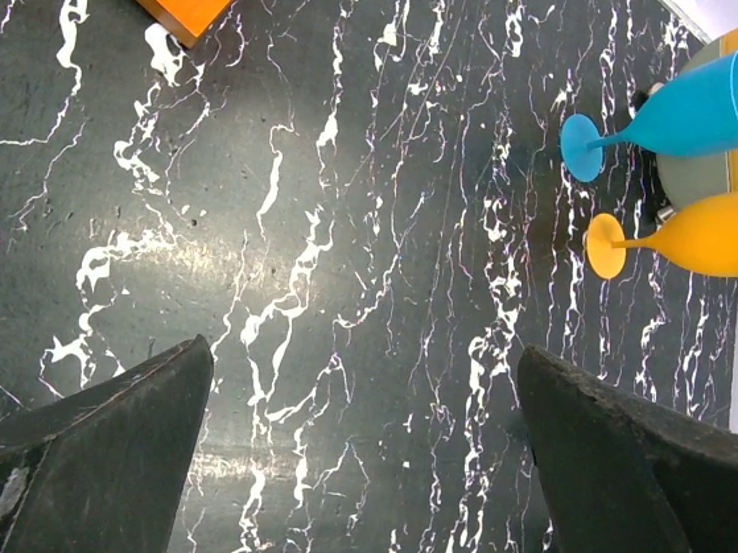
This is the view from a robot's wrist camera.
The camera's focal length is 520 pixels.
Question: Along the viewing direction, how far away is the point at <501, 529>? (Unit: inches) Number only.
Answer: 19.1

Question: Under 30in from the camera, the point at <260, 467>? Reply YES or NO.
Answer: YES

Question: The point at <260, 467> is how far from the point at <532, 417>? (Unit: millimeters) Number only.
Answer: 273

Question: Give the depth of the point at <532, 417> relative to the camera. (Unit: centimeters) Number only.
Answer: 13.3

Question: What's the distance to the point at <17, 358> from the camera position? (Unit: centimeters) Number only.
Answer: 28.5

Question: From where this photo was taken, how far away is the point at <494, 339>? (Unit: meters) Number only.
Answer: 0.488

